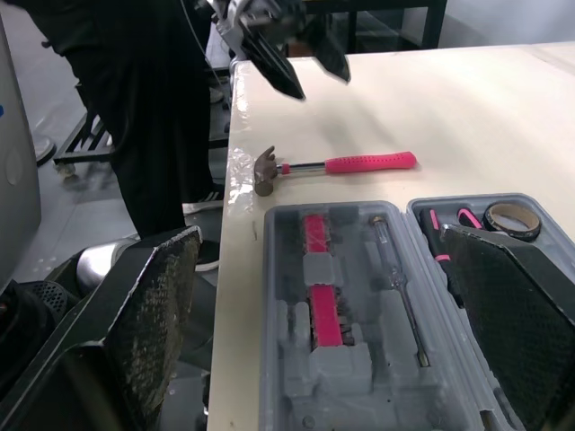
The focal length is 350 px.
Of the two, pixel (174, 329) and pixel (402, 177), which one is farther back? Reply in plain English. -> When pixel (174, 329) and pixel (402, 177) are compared by camera distance, the farther is pixel (402, 177).
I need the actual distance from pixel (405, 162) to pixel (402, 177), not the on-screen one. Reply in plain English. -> The straight-line distance between pixel (405, 162) and pixel (402, 177) is 0.7 inches.
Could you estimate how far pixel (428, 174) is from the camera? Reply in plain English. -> Pixel (428, 174) appears at a camera distance of 15.3 inches.
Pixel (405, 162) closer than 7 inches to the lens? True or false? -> False.
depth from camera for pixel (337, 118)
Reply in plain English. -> Relative to the camera, pixel (337, 118) sits at a depth of 19.4 inches.
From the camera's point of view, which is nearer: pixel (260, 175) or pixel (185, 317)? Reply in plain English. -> Pixel (260, 175) and pixel (185, 317) differ in depth, and the closer of them is pixel (185, 317).
